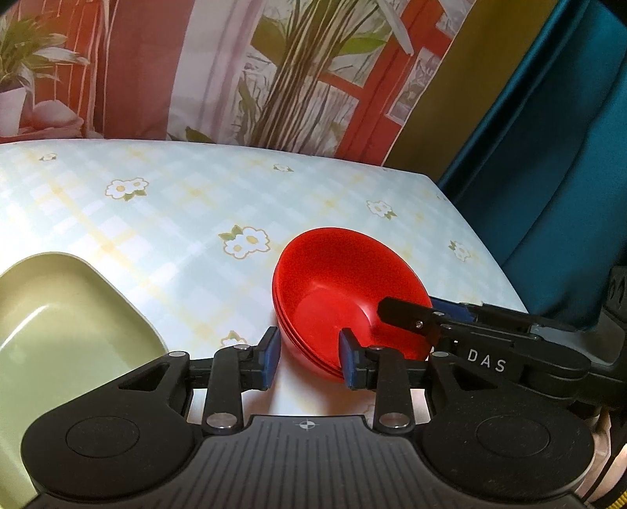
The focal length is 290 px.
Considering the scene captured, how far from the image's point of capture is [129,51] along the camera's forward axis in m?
0.26

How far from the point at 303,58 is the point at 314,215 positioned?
0.23m

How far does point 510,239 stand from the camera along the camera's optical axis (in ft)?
1.31

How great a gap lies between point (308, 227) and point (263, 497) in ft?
0.86

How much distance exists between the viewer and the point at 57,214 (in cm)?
18.7

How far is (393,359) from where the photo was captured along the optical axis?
9.2 cm

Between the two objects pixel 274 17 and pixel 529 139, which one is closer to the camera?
pixel 274 17

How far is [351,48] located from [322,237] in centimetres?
30.7

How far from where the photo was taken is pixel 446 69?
388 millimetres

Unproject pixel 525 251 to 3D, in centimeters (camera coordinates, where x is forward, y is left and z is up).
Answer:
(36.6, -34.2, 1.8)

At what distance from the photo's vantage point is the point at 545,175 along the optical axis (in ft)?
1.06

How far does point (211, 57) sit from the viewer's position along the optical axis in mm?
302

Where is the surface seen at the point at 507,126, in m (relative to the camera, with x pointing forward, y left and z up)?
(0.471, -0.433, 0.294)

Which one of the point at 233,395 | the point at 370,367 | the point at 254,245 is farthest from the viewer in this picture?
the point at 254,245

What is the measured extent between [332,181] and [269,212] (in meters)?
0.12

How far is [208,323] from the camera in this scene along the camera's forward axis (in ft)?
0.61

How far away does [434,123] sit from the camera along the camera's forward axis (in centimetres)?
49.2

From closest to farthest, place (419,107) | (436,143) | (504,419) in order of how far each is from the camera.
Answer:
(504,419) < (419,107) < (436,143)

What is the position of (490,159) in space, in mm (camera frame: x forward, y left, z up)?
(495, -381, 213)

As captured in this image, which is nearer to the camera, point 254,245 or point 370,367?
point 370,367

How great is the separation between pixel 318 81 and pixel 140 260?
336 mm

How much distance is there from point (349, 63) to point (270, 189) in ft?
0.75

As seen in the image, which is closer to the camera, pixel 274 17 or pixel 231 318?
pixel 231 318
